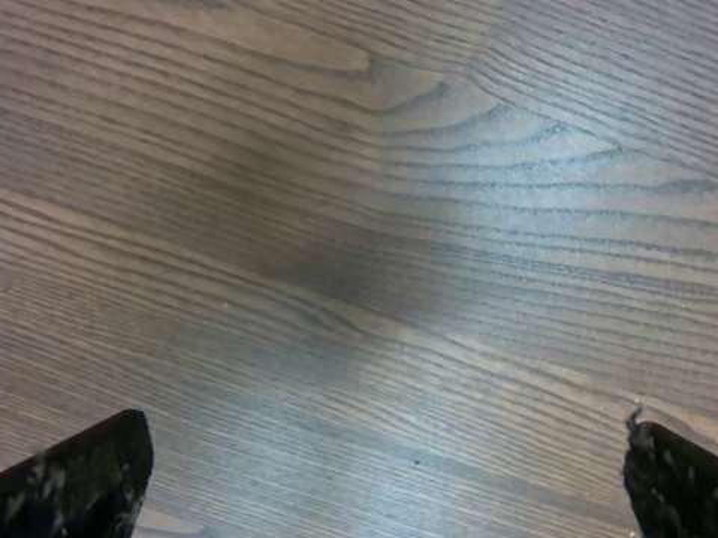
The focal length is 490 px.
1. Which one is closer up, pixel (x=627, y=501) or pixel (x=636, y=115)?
Pixel (x=636, y=115)
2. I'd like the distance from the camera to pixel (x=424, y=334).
0.263 metres
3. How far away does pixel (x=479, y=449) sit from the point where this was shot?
0.274 metres
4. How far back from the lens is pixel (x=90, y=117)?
0.254 metres
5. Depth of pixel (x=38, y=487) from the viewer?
0.070 metres
